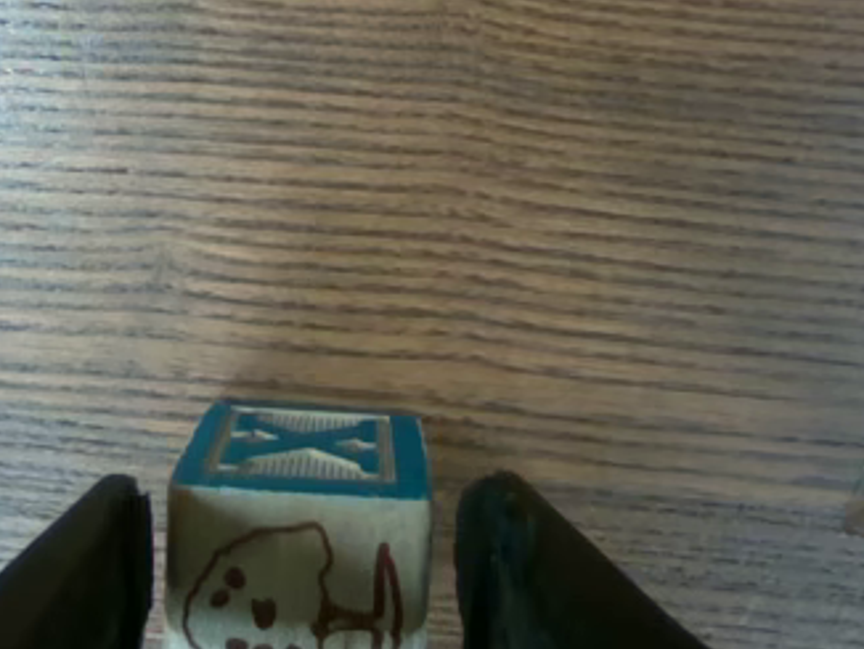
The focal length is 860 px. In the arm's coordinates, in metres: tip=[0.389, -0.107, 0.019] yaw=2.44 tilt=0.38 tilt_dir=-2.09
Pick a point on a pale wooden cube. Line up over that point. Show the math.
Pale wooden cube: pixel (295, 451)
Where the gripper would land: (309, 521)
Error right in the image ≈ -0.002 m
Error up in the image ≈ 0.004 m
Image right, in the arm's axes = (cos(yaw), sin(yaw)) = (cos(2.44), sin(2.44)) = (-0.764, 0.645)
Image up, in the arm's axes = (-sin(yaw), cos(yaw)) = (-0.645, -0.764)
Move = error right × image right + error up × image up = -0.002 × (-0.764, 0.645) + 0.004 × (-0.645, -0.764) = (-0.001, -0.004) m
Target = tip + move = (0.389, -0.107) + (-0.001, -0.004) = (0.388, -0.111) m
Distance to move = √((-0.001)² + (-0.004)²) = 0.004 m
Lined up to begin with (within 0.02 m)? 0.004 < 0.02, so yes
